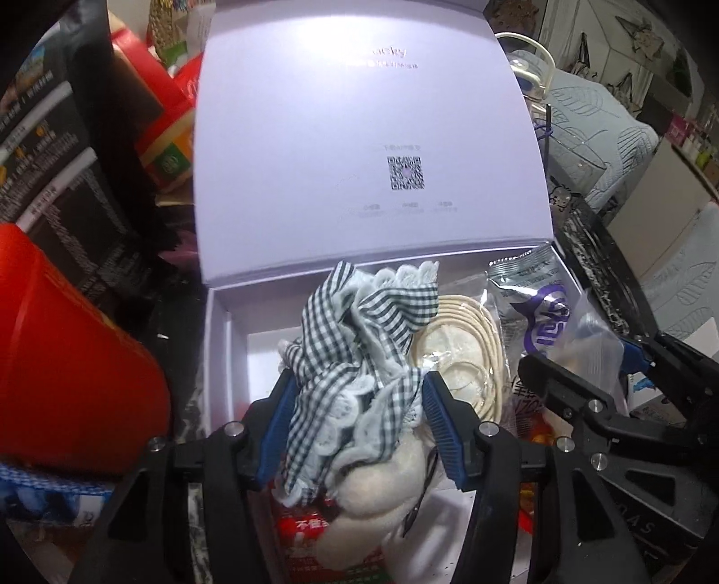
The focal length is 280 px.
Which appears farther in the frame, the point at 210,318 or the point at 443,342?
the point at 443,342

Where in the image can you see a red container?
[68,360]

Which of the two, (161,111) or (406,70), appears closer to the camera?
(161,111)

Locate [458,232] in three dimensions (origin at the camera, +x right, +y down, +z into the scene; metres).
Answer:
(0.055, -0.039, 0.142)

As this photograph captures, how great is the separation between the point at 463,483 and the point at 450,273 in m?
0.120

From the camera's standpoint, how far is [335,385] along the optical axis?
3.59 inches

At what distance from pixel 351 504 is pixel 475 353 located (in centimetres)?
10.0

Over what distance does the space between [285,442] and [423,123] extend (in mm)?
167

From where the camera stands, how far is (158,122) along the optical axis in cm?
10.0

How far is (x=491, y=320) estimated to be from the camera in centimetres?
14.4

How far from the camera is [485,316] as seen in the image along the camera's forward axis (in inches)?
5.73

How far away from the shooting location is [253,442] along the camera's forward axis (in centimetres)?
7.0

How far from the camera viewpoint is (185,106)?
0.339ft

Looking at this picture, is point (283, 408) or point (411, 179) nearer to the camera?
point (283, 408)

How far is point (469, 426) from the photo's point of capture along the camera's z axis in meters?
0.077

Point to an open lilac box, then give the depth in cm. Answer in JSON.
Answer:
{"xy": [225, 342], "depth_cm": 13.4}

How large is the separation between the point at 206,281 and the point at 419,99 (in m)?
0.156

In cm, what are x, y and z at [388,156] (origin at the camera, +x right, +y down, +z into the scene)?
(1.6, -7.7, 12.9)

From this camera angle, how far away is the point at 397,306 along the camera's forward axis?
0.120 m
